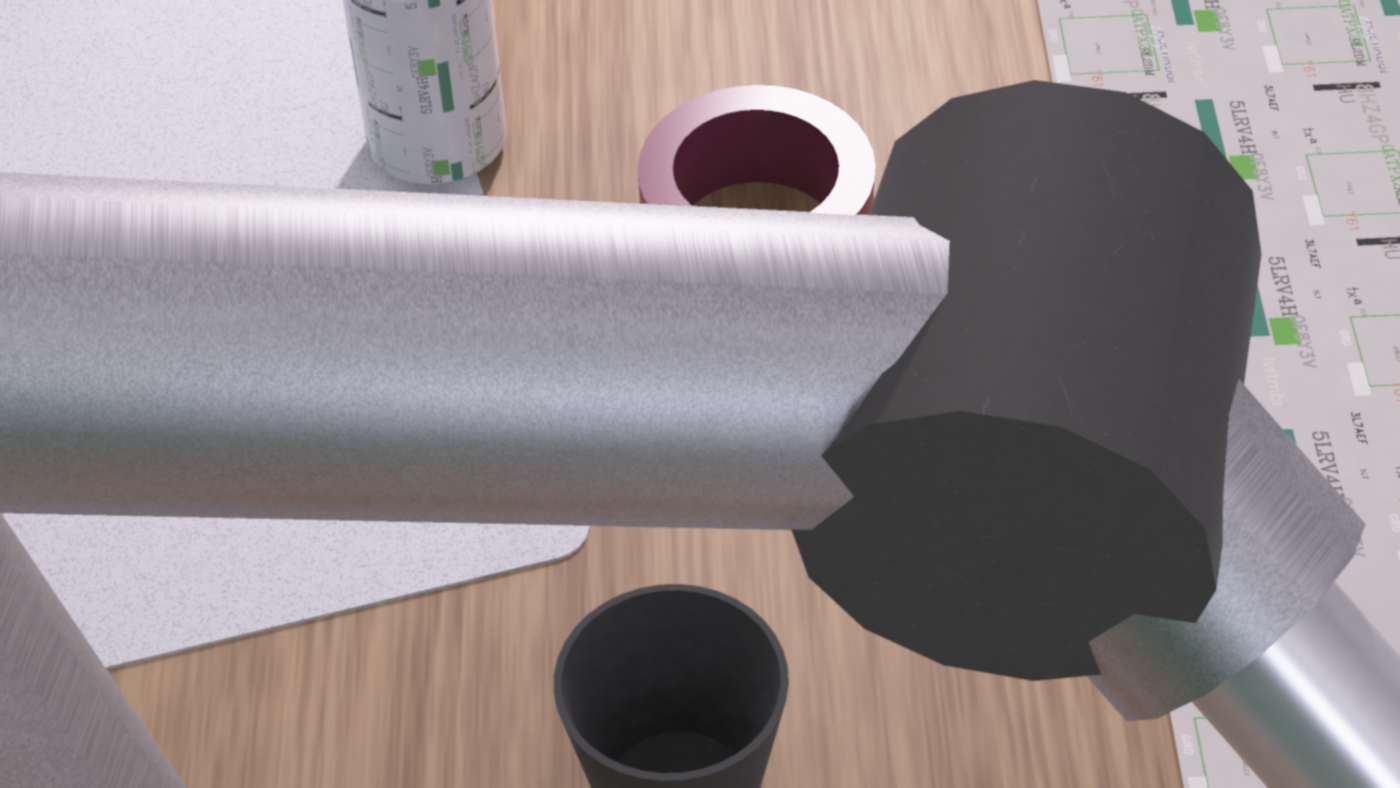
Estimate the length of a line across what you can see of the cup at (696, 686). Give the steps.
True size: about 8.7 cm
Edges: (553, 686), (788, 686)
Size in pixels = 788 - 553 = 235 px
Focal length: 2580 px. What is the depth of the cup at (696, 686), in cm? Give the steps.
Depth = focal length * true size / size in pixels = 2580 * 8.7 / 235 = 95.5 cm
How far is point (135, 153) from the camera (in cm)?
125.2
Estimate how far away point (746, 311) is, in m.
0.522
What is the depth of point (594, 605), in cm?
107.3
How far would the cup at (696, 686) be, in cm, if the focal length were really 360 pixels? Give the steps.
Depth = focal length * true size / size in pixels = 360 * 8.7 / 235 = 13.3 cm
